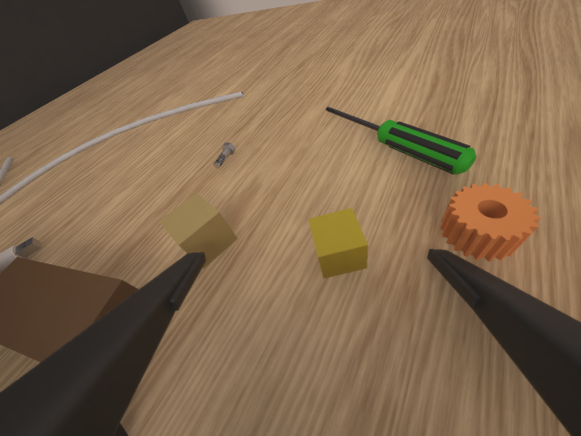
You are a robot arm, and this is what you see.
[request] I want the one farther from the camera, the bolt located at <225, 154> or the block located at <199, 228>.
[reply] the bolt
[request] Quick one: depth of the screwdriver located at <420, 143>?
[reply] around 0.145 metres
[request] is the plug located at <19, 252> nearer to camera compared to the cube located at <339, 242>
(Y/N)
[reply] N
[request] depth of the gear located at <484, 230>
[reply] around 0.100 metres
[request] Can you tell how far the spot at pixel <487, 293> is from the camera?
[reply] around 0.082 metres
